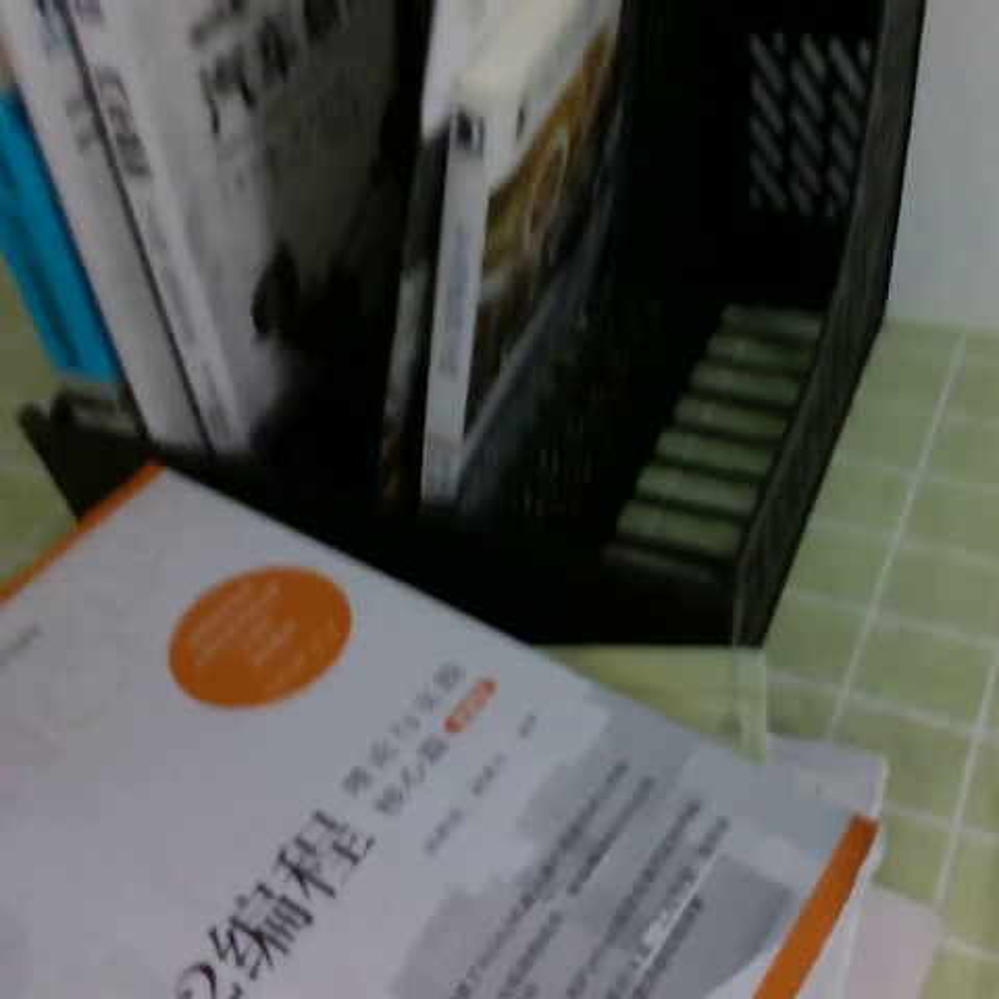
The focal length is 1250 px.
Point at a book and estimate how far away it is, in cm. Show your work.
Location: (44, 57)
Endpoints: (72, 233), (127, 215)
Size in the image = √((127 - 72)² + (233 - 215)²) = 58 px
Real size ≈ 1.6 cm
Distance from the camera = focal length × real size / size in the image = 1250 × 1.6 / 58 = 34.5 cm
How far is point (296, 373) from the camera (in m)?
0.457
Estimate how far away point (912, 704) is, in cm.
45.2
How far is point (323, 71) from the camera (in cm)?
41.8
